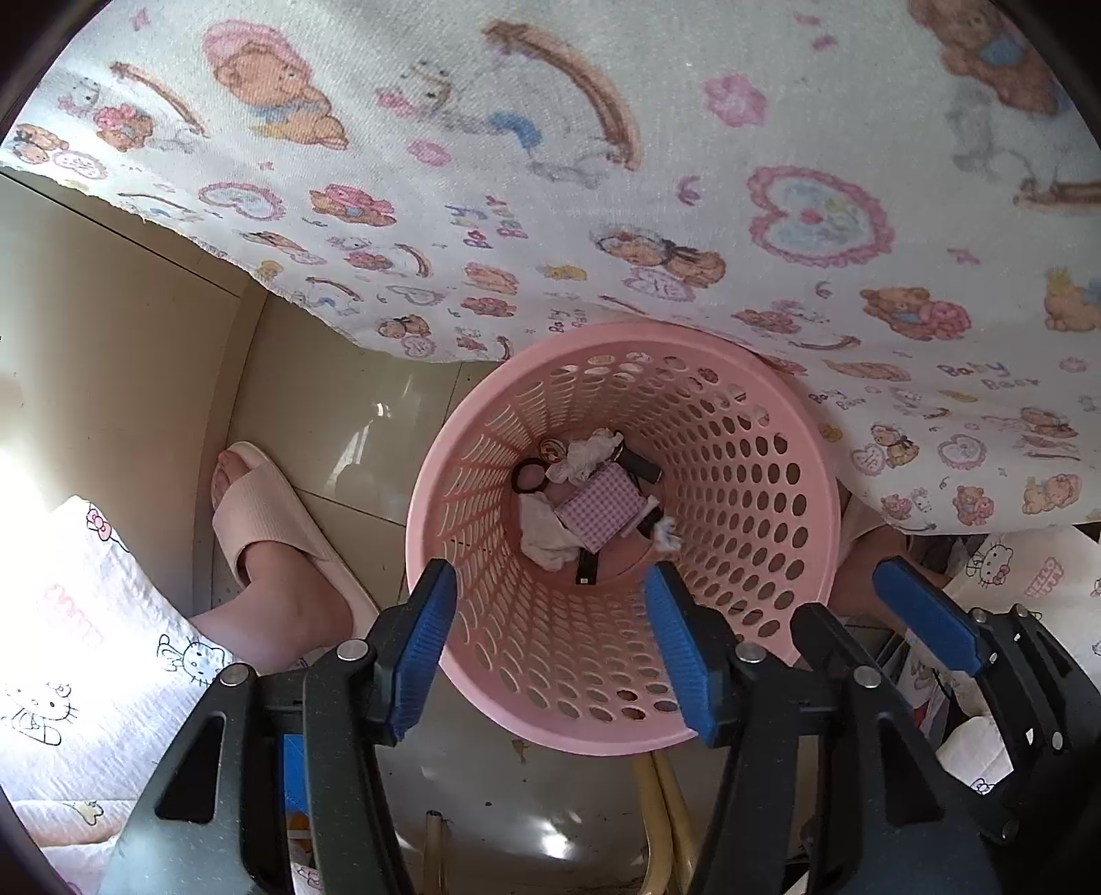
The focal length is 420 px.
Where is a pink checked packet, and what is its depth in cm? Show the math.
Position in the image: (599, 513)
Edge pixels: (574, 532), (630, 480)
Apparent span = √((630 - 574)² + (532 - 480)²) = 76 px
Actual span ≈ 7.2 cm
Distance = focal length · actual span / apparent span = 420 · 7.2 / 76 = 39.8 cm
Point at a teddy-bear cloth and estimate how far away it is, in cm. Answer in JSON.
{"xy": [620, 173], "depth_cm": 7.0}
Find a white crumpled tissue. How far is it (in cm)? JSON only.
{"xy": [545, 538], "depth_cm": 40.5}
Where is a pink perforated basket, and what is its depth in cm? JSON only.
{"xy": [777, 538], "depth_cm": 26.0}
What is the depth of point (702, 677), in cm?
7.1
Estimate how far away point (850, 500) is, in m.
0.423
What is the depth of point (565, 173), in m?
0.075
